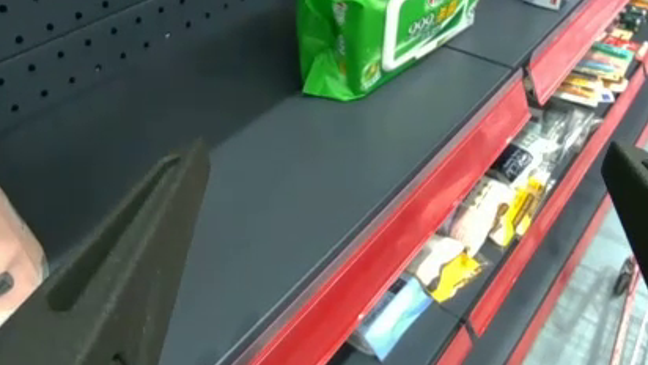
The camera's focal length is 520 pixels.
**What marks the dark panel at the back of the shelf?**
Rows of small holes

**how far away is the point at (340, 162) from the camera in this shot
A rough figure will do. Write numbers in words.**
Three hundred eighty-three millimetres

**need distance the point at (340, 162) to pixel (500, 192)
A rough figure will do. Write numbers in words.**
Five hundred five millimetres

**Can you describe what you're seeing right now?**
I see dark store-style shelves with red front edges, a green package on the upper one, various packaged items lower down, and dark gripper fingers at the sides.

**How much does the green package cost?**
Can't tell from the photo

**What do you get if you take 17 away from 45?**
28

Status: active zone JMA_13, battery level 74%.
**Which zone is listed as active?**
The active zone is JMA_13.

